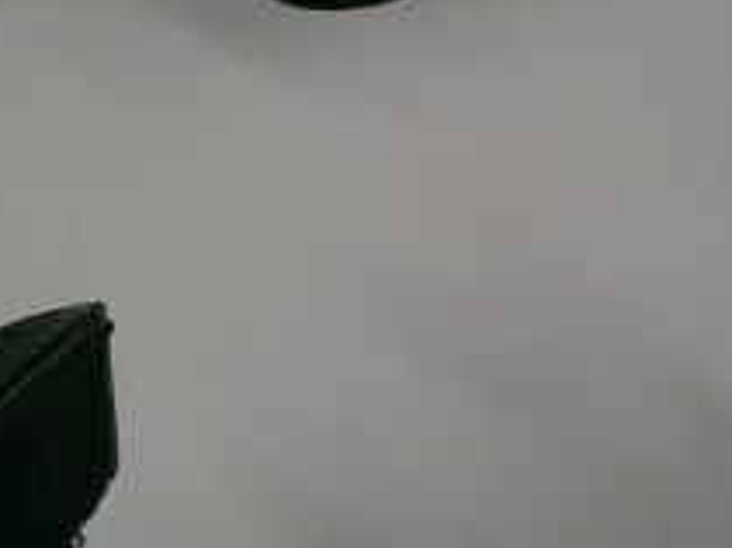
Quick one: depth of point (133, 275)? 0.218 m or so.
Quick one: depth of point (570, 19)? 0.273 m or so.
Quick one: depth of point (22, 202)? 0.249 m or so.
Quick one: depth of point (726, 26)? 0.255 m or so.
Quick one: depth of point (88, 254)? 0.227 m or so.
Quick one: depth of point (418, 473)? 0.163 m or so.
